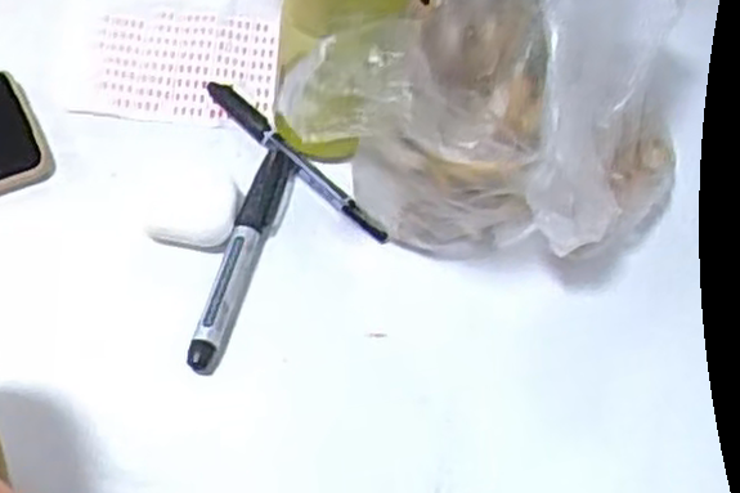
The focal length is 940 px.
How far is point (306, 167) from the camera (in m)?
0.545
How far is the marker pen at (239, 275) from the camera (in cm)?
51.5
